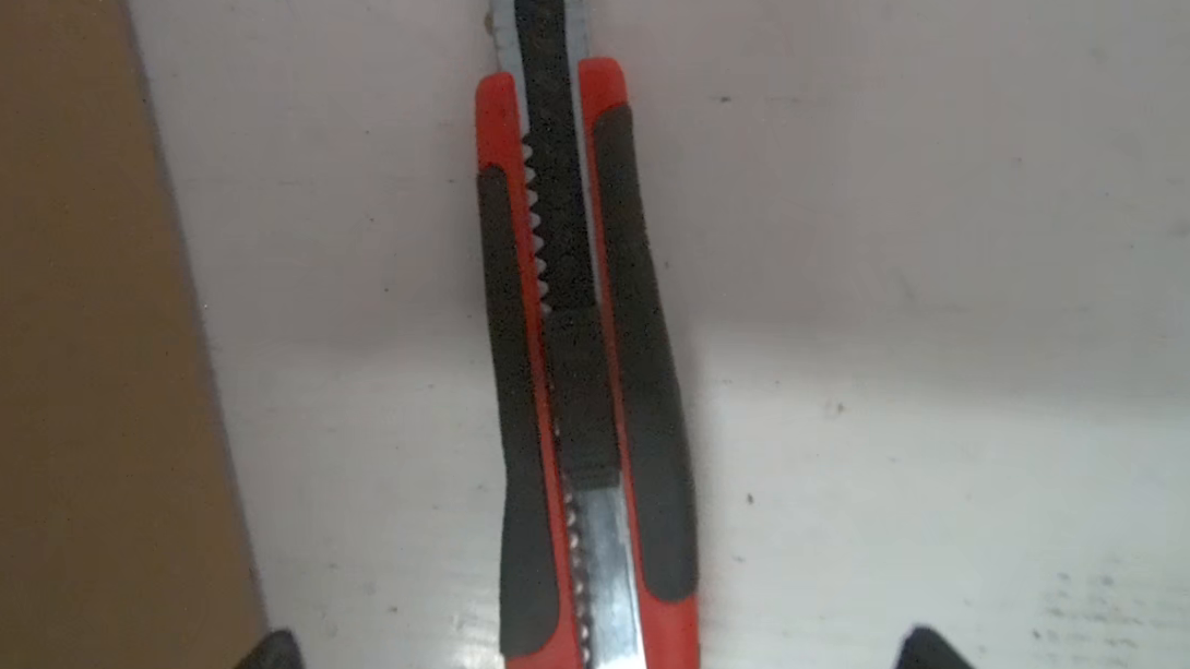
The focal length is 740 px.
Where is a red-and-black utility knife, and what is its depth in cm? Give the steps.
Location: (596, 564)
Endpoints: (488, 317), (660, 309)
Apparent size = sqrt((660 - 488)^2 + (317 - 309)^2) = 172 px
Real size ≈ 3.3 cm
Distance from the camera = focal length * real size / apparent size = 740 * 3.3 / 172 = 14.2 cm
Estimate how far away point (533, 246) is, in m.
0.14
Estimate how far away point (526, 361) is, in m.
0.14
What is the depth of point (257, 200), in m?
0.16
